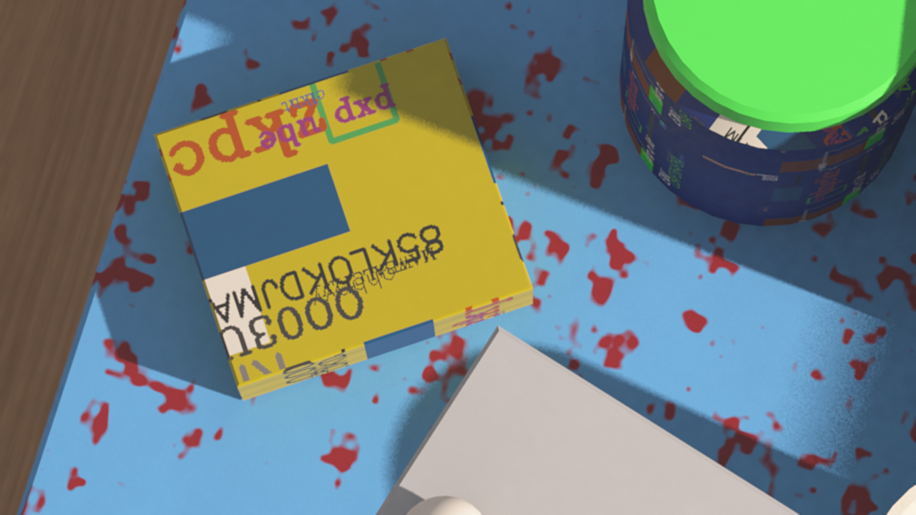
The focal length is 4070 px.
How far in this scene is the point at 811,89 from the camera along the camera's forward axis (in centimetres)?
105.8

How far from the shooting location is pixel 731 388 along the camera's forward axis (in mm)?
1177

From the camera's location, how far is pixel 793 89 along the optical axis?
1.058 metres

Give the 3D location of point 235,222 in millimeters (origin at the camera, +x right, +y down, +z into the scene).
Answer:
(-64, -10, 1161)

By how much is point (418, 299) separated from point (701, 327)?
0.086 metres

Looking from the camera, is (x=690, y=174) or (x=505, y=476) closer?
(x=505, y=476)

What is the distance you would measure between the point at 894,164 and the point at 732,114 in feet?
0.446

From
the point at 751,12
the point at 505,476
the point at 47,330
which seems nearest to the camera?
the point at 505,476

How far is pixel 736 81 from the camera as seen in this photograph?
1.059m

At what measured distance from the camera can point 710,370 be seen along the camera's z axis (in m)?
1.178

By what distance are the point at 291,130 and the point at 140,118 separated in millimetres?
672

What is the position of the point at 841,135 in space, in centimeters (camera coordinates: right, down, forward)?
(10.1, -3.2, 107.5)

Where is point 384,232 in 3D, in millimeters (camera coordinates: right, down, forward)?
(-21, -7, 1160)

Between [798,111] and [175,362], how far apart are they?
221mm

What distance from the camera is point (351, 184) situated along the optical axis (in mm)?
1162

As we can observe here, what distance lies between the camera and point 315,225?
1.160 metres

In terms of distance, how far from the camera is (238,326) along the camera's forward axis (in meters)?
1.155

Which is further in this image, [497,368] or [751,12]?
[751,12]

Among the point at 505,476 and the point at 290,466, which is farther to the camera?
the point at 290,466

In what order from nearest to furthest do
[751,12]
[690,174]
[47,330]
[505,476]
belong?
[505,476], [751,12], [690,174], [47,330]

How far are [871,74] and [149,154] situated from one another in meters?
0.239

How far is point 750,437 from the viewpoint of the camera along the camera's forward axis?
1174 millimetres

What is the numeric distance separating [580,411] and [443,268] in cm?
27.0
